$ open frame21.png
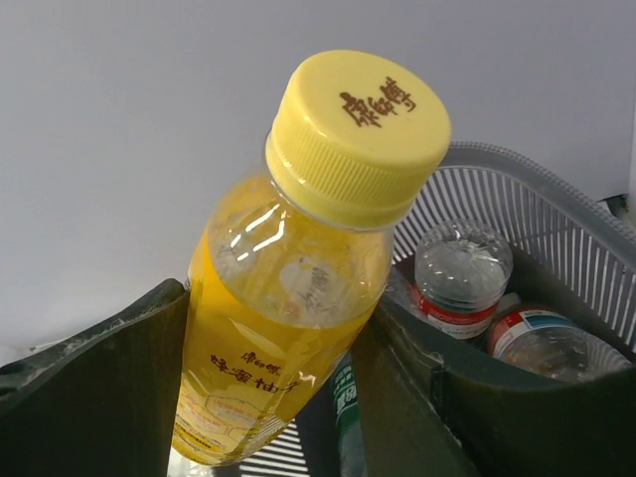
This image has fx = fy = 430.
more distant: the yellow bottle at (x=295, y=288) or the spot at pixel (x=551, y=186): spot at pixel (x=551, y=186)
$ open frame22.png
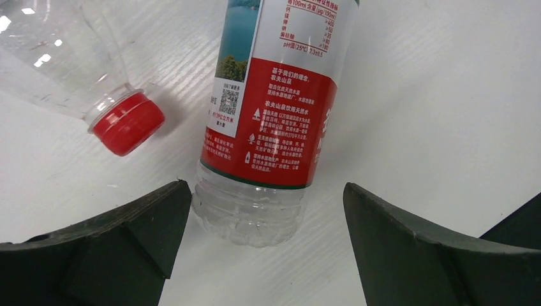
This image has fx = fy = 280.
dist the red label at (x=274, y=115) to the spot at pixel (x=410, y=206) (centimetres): 15
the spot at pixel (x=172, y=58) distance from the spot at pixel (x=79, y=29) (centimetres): 5
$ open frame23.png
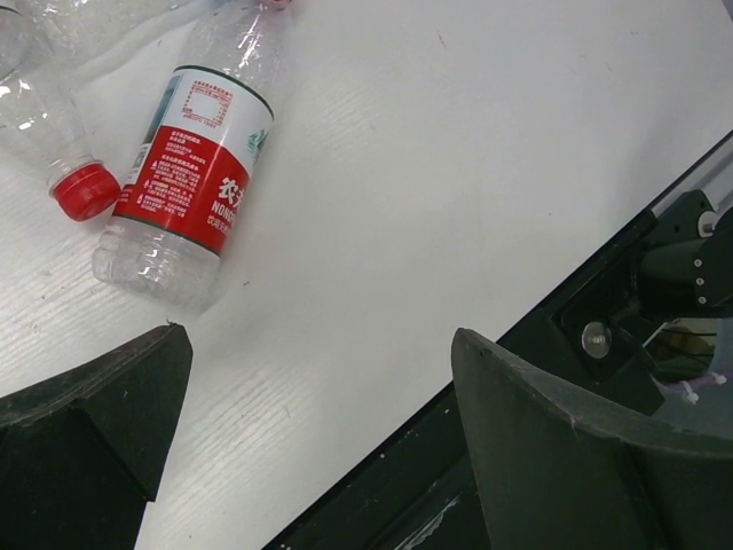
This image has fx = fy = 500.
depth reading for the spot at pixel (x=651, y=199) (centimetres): 46
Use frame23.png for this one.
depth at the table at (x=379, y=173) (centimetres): 36
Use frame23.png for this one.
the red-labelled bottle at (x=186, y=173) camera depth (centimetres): 25
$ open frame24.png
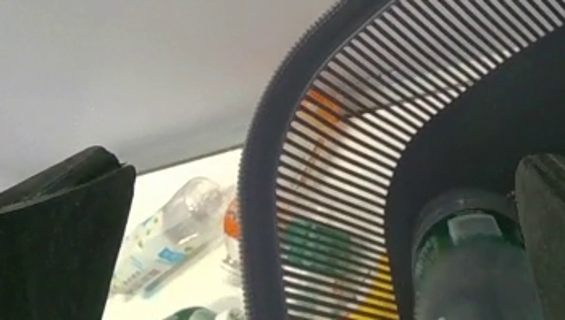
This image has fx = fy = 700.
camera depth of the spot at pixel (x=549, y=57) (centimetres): 37
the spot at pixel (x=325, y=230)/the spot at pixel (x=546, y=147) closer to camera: spot at pixel (x=325, y=230)
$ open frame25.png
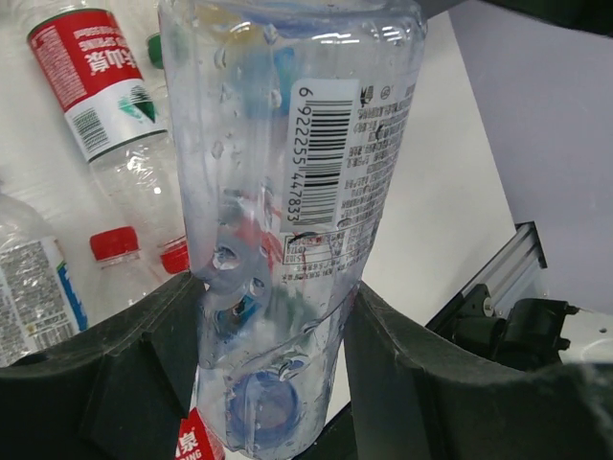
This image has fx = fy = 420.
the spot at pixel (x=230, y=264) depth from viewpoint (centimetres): 11
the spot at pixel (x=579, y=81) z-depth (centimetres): 64
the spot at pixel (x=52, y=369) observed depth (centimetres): 6
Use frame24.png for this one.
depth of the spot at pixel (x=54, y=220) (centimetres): 11
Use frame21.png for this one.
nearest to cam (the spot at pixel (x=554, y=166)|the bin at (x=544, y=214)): bin at (x=544, y=214)
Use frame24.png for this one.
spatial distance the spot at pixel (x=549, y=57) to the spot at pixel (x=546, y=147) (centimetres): 7
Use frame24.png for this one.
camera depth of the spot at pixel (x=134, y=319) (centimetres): 89
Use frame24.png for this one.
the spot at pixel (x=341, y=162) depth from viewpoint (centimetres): 38
